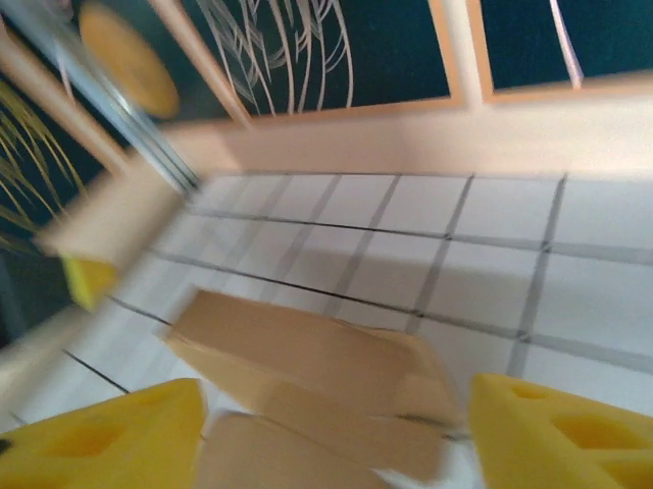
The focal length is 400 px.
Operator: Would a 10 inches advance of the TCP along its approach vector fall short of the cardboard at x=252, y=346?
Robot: nope
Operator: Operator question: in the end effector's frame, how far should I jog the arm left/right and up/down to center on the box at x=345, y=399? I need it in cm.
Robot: 0.9 centimeters to the right and 10.8 centimeters down
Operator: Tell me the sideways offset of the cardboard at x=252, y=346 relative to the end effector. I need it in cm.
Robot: 5.3 centimeters to the left
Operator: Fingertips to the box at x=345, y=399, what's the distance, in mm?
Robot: 147 millimeters
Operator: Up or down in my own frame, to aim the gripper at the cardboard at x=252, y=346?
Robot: down
